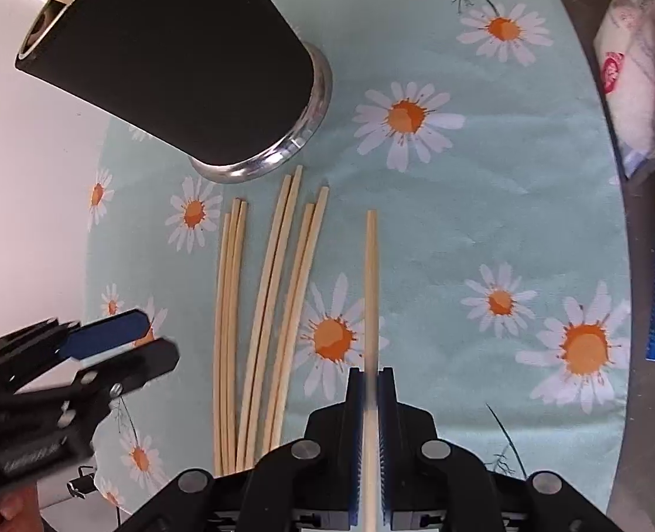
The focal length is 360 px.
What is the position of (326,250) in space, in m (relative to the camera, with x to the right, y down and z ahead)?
(-0.001, -0.009, 0.202)

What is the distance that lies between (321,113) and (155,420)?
0.251m

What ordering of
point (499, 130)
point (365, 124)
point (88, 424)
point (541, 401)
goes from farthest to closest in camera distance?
point (365, 124) → point (499, 130) → point (541, 401) → point (88, 424)

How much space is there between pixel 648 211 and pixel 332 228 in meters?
0.182

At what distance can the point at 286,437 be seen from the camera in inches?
7.78

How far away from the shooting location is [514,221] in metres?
0.166

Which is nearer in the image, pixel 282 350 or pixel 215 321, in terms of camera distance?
pixel 282 350

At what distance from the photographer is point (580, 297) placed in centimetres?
14.8

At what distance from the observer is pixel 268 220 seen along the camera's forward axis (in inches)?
8.59

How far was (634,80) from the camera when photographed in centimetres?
11.4

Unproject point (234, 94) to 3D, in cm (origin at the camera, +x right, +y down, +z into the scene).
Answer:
(-4.8, -8.7, 16.3)

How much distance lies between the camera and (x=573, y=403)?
0.466 feet

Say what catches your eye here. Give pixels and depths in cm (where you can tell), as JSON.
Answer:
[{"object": "single chopstick", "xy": [370, 279]}, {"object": "black cup", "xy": [167, 39], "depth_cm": 11.4}, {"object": "loose chopsticks", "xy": [261, 314], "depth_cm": 20.9}]

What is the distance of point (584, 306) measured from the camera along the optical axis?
0.146 m

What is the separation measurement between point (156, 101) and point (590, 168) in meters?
0.222

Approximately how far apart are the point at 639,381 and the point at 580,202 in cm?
10.4

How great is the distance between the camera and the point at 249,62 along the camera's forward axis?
0.155m

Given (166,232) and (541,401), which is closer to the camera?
(541,401)
